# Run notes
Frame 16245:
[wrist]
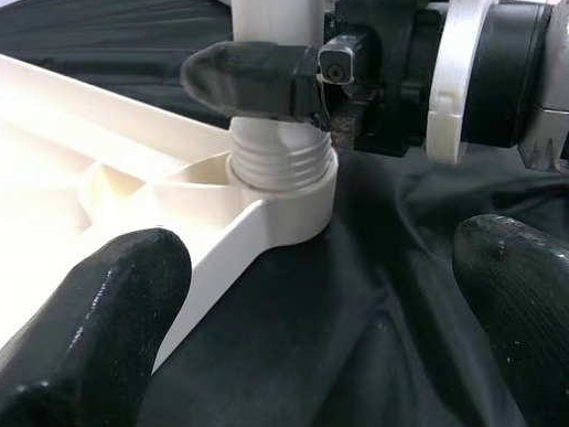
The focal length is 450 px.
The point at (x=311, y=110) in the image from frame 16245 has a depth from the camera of 6 inches.
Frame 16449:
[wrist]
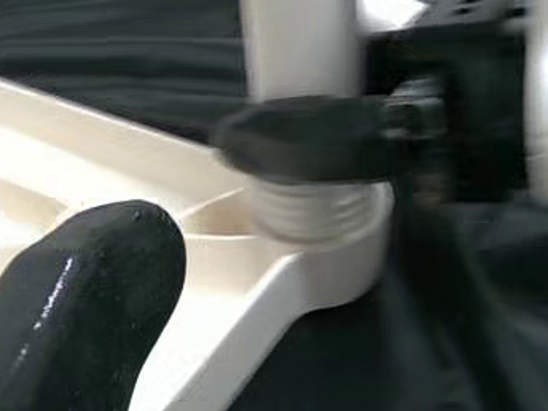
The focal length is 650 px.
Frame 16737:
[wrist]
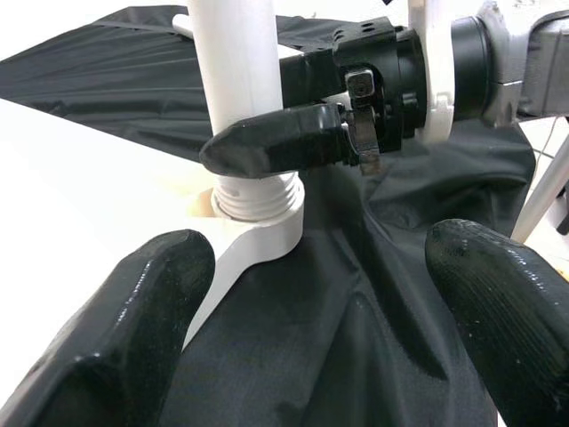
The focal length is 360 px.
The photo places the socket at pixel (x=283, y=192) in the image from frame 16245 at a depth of 7 inches.
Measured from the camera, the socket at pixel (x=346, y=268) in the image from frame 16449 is 9 inches away.
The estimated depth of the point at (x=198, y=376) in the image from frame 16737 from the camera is 6 inches.
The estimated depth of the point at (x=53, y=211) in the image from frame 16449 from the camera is 10 inches.
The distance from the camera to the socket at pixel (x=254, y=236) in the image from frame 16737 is 7 inches.
